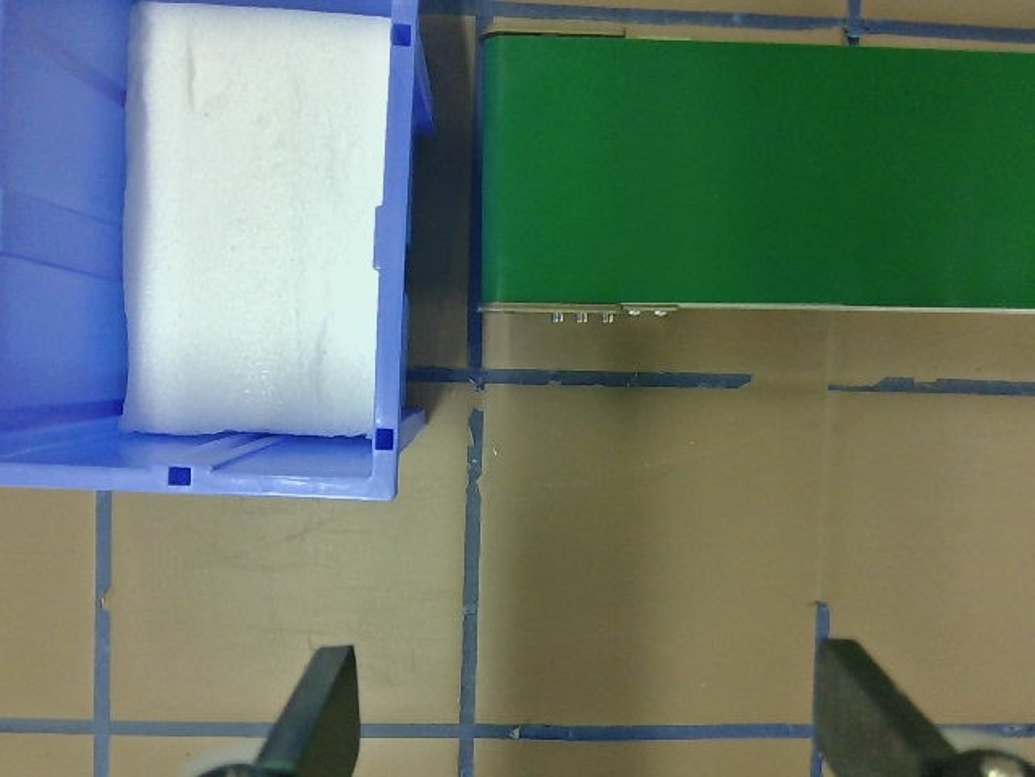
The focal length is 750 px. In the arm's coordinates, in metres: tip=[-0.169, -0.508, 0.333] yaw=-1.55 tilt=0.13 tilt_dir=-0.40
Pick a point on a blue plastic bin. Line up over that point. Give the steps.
Blue plastic bin: at (62, 47)
Going straight down, the gripper lands at: (518, 483)
Offset right in the image: about -0.235 m
Offset up in the image: about 0.244 m
Image right, in the arm's axes = (cos(yaw), sin(yaw)) = (cos(-1.55), sin(-1.55)) = (0.021, -1.000)
Image up, in the arm's axes = (-sin(yaw), cos(yaw)) = (1.000, 0.021)
Move = offset right * image right + offset up * image up = -0.235 * (0.021, -1.000) + 0.244 * (1.000, 0.021) = (0.239, 0.240) m
Target = tip + move = (-0.169, -0.508) + (0.239, 0.240) = (0.070, -0.268) m
Distance to move = sqrt(0.239^2 + 0.240^2) = 0.339 m
Lined up to begin with (within 0.02 m)? 0.339 >= 0.02, so no
